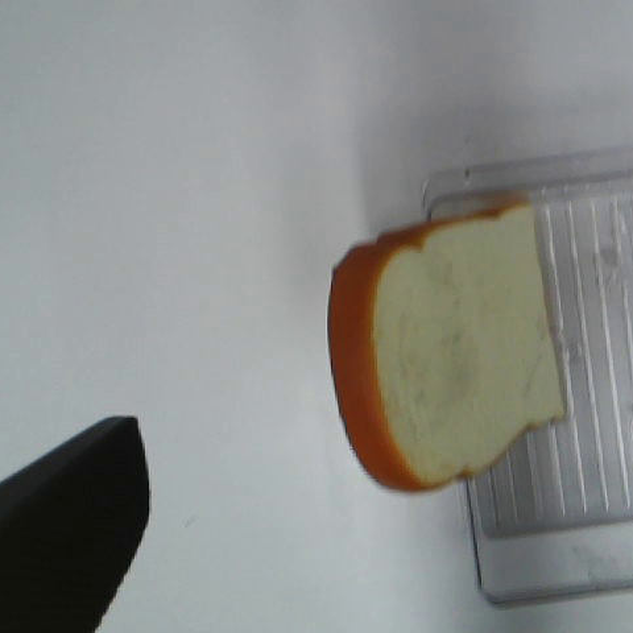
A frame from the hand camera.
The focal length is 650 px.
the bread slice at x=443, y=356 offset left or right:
Right by 0.014 meters
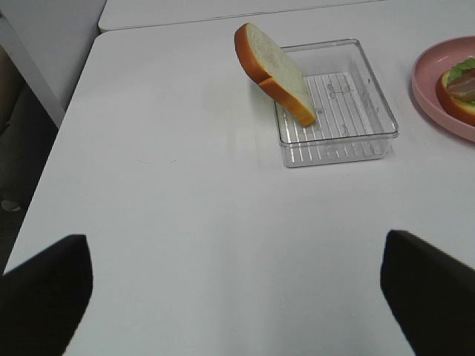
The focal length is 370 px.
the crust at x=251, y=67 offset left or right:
Right by 0.022 meters
